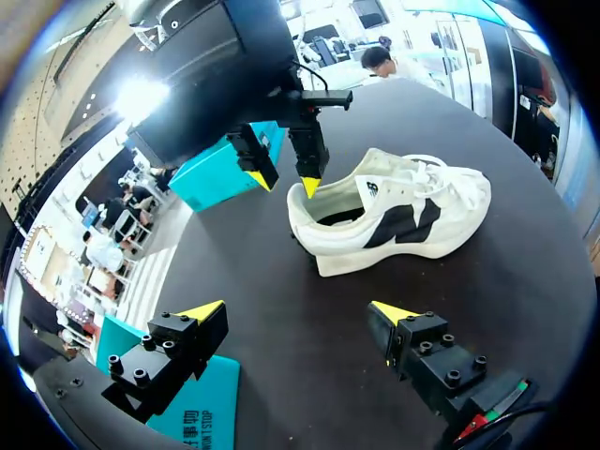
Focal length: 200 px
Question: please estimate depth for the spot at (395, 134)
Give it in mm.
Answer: About 402mm

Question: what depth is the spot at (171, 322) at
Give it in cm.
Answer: About 6.5cm

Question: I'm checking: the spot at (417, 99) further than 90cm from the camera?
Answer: No

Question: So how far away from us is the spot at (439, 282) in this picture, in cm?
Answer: About 18.9cm

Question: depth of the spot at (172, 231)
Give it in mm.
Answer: About 2701mm

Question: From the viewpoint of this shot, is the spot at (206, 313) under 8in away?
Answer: Yes

